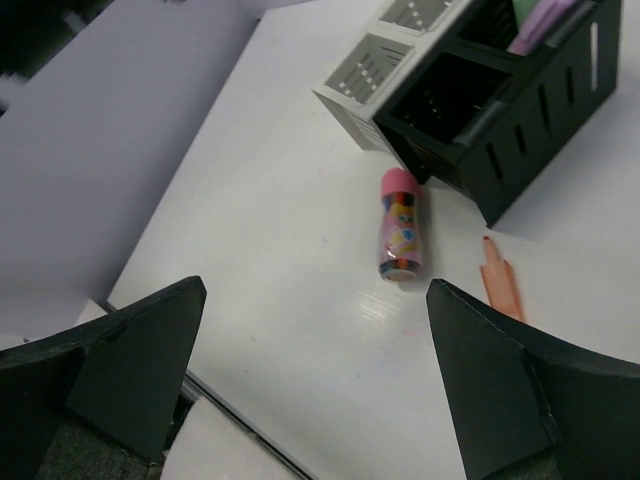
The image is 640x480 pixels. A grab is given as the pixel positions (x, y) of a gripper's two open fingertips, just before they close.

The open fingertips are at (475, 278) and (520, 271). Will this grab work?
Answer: Yes

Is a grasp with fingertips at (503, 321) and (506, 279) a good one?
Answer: No

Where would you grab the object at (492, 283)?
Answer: [[471, 281], [525, 271]]

